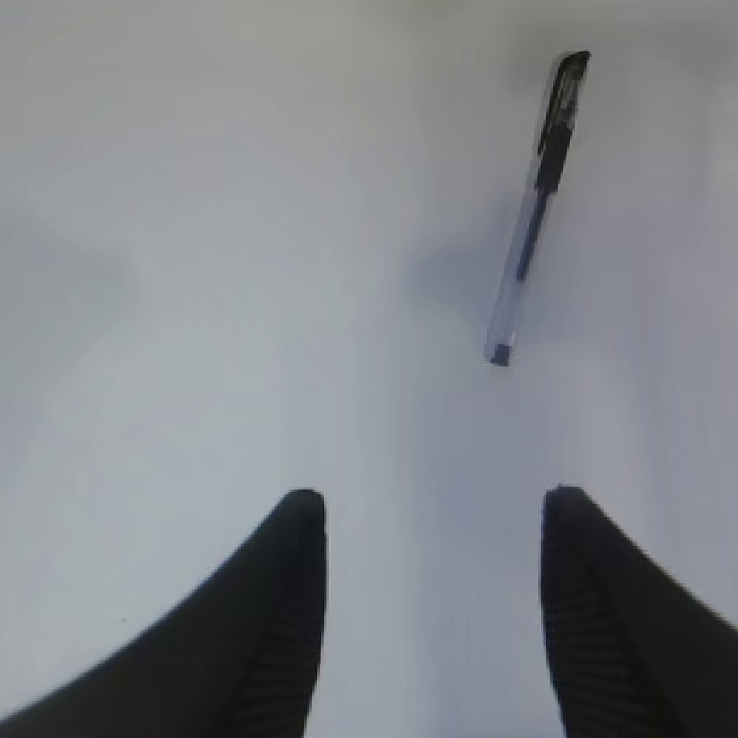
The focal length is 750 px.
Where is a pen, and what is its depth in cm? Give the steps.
Location: (563, 106)
Endpoints: (496, 365), (577, 52)
Size in pixels = √((577 - 496)² + (365 - 52)²) = 323 px
Real size ≈ 14.9 cm
Distance = focal length × real size / size in pixels = 750 × 14.9 / 323 = 34.6 cm
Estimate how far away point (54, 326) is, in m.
0.308
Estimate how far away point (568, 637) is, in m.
0.103
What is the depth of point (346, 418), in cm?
32.3
